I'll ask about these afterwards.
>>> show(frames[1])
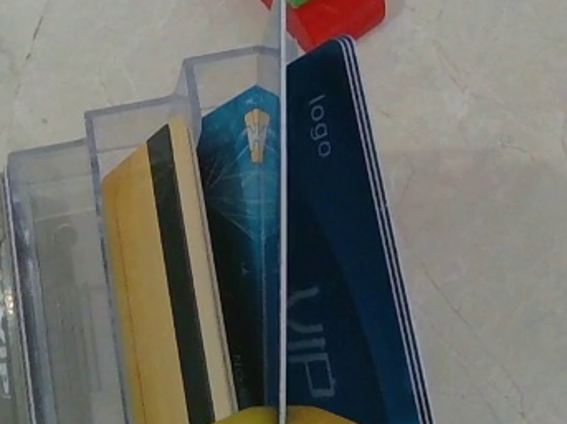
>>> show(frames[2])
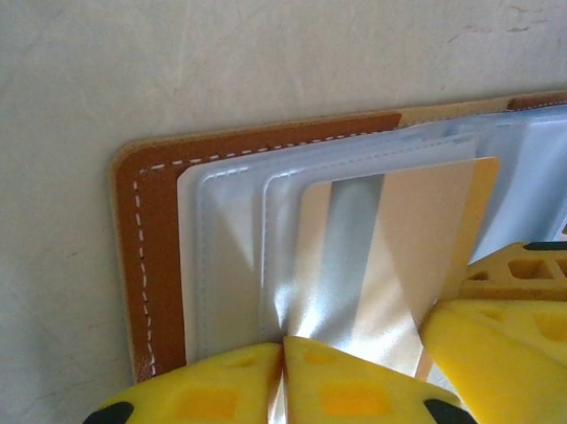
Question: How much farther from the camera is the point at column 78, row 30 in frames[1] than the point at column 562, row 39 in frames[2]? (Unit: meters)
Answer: 0.11 m

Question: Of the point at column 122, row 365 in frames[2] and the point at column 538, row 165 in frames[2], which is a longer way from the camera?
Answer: the point at column 538, row 165 in frames[2]

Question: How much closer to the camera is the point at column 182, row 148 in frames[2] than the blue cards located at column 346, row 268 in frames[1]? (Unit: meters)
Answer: 0.05 m

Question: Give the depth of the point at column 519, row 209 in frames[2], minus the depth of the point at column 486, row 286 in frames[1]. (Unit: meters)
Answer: -0.10 m

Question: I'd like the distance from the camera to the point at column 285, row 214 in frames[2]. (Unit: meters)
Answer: approx. 0.08 m

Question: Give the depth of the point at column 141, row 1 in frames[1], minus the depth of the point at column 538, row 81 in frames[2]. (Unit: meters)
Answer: 0.11 m

